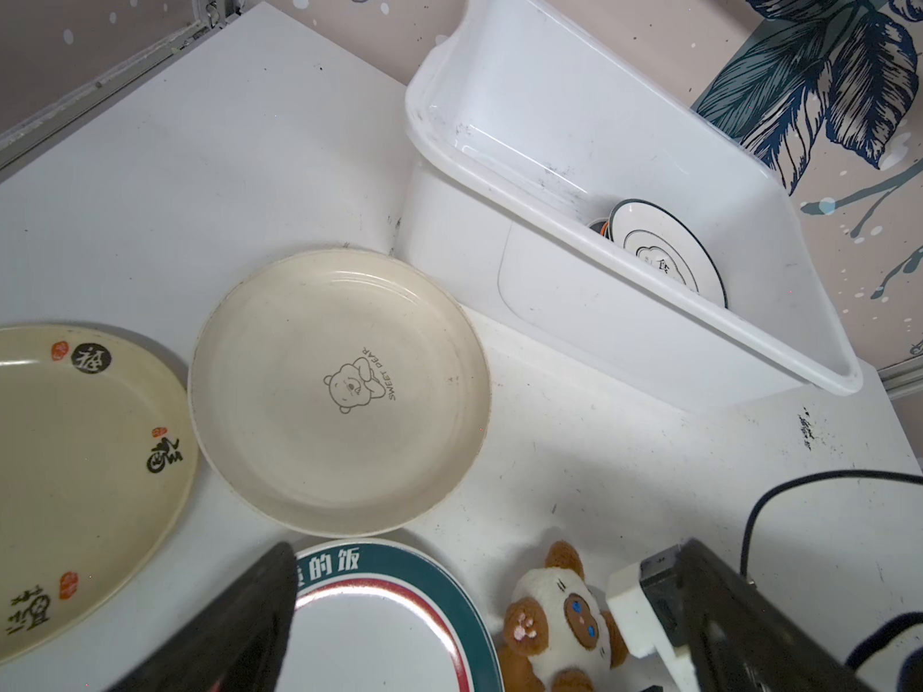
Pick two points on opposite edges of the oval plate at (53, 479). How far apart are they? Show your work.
Actual size ≈ 14.5 cm
Opposite edges: (66, 324), (66, 630)
Apparent size = 630 - 324 = 306 px
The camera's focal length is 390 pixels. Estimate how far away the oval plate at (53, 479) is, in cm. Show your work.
Depth = focal length * actual size / apparent size = 390 * 14.5 / 306 = 18.5 cm
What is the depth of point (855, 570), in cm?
44.1
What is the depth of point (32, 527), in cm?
18.8
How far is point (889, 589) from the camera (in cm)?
45.2
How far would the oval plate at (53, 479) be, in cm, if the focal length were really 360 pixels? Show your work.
Depth = focal length * actual size / apparent size = 360 * 14.5 / 306 = 17.1 cm
